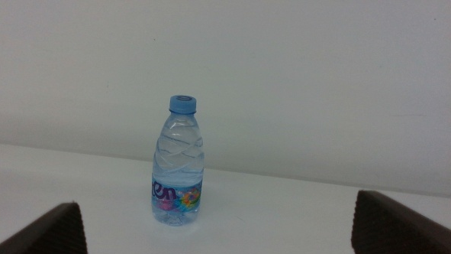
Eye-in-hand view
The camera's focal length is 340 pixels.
Robot, how far forward along the approach axis is the blue cap from your fingertips? I need it in meters. Leave out the unit.
0.283
State the lateral offset of the blue cap with respect to the gripper tips. I need it in meters. Leave out the unit. Positive means left.
+0.034
